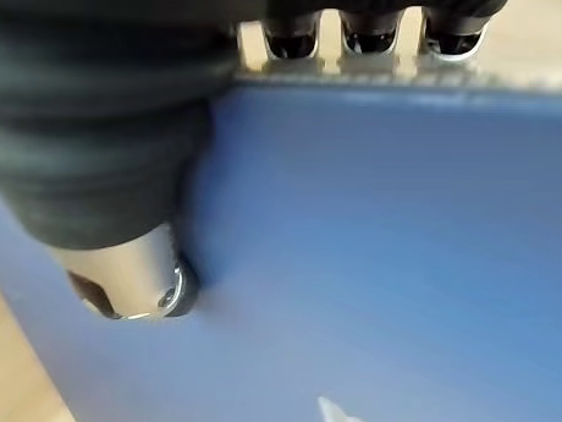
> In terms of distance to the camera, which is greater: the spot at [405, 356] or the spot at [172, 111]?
the spot at [405, 356]
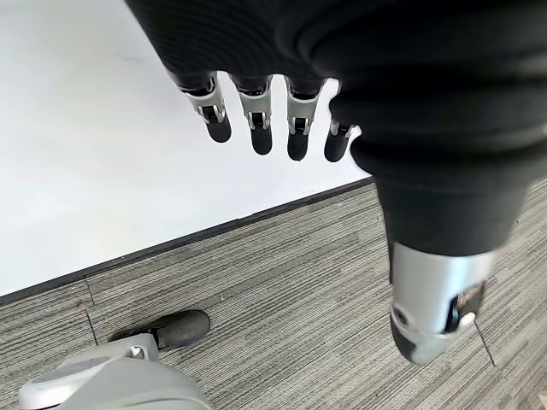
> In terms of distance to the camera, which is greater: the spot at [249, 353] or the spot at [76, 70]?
the spot at [249, 353]
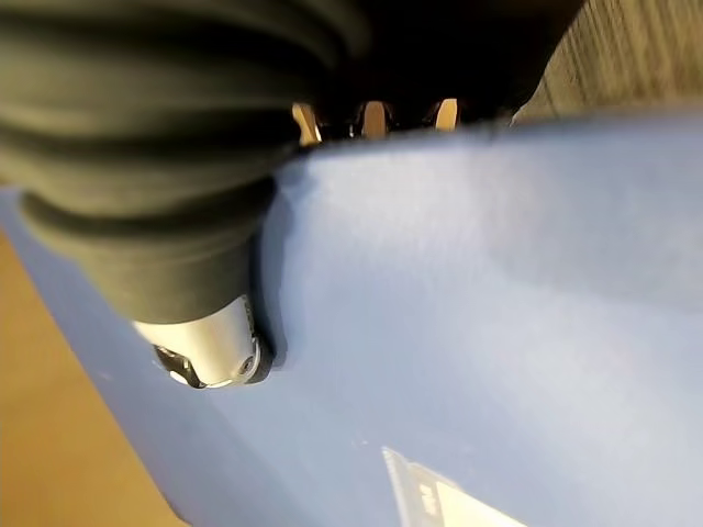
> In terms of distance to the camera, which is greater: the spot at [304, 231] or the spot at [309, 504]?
the spot at [309, 504]
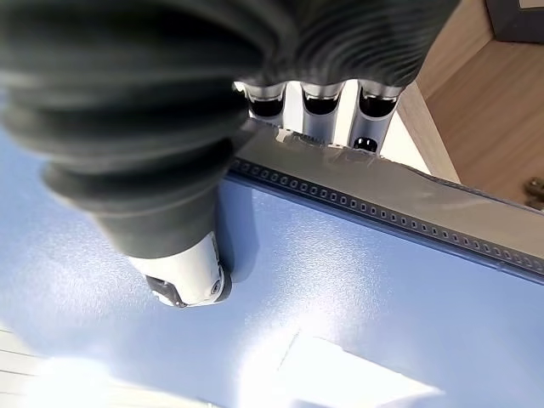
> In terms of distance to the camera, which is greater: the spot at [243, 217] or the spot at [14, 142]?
the spot at [243, 217]
